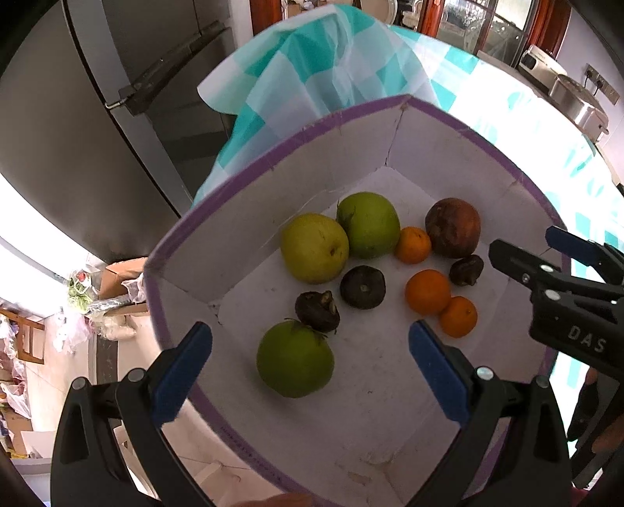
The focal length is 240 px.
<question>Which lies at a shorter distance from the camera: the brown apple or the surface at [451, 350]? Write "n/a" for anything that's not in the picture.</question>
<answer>surface at [451, 350]</answer>
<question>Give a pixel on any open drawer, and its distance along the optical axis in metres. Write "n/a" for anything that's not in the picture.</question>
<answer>n/a</answer>
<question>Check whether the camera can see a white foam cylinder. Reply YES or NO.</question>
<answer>NO.</answer>
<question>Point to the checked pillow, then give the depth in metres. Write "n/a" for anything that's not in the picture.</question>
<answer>n/a</answer>
